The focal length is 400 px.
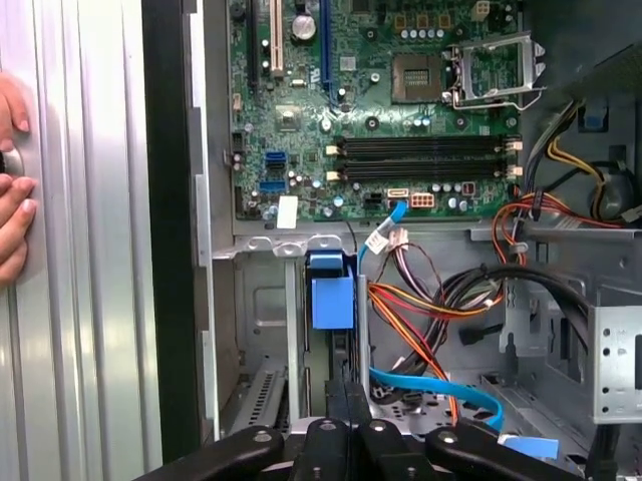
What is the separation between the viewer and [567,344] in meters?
0.352

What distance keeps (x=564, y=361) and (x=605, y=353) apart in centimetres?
17.3

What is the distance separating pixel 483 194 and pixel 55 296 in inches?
15.75

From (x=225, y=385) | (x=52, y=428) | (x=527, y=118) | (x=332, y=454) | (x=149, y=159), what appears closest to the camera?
(x=332, y=454)

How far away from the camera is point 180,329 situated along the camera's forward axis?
0.623ft

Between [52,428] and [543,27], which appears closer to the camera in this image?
[543,27]

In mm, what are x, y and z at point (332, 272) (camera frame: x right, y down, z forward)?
(6, 14, 205)

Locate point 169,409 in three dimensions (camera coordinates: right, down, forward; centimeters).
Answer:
(-7.4, 8.0, 19.1)

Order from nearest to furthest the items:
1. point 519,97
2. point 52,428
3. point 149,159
point 149,159 < point 519,97 < point 52,428

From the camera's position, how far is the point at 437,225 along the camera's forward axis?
0.353 meters

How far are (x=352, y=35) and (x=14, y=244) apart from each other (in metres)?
0.349

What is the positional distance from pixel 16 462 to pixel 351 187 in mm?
407

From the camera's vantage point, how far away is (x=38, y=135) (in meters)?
0.359

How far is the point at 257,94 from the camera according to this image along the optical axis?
33.8 cm

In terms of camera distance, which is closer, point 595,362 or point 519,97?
point 595,362

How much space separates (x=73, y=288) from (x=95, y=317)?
0.112 feet

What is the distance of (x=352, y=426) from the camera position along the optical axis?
12.1cm

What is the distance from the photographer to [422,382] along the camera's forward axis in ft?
0.825

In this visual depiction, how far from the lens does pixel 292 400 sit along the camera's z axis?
211 millimetres

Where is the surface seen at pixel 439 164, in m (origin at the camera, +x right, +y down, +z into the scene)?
(0.101, -0.069, 0.336)

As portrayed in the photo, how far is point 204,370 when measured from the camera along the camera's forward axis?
0.645 ft

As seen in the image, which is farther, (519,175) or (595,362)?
(519,175)

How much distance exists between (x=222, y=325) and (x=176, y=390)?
11.9 centimetres
